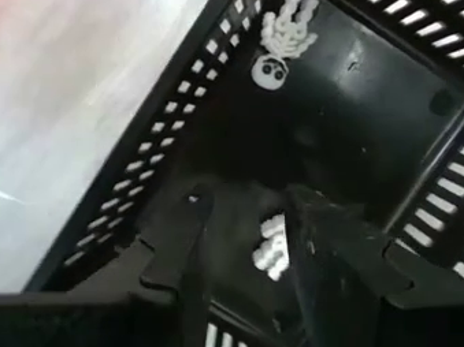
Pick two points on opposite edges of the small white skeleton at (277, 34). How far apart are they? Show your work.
True span ≈ 1.7 cm
Endpoints: (263, 24), (302, 53)
Span in the image = √((302 - 263)² + (53 - 24)²) = 49 px
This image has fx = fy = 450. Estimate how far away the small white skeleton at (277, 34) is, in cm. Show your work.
Distance from the camera = focal length · true span / span in the image = 450 · 1.7 / 49 = 15.6 cm
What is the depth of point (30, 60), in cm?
17.0
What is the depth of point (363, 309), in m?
0.07
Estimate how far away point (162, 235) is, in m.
0.08
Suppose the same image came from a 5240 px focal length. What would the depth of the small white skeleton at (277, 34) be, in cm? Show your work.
Distance from the camera = focal length · true span / span in the image = 5240 · 1.7 / 49 = 181.8 cm
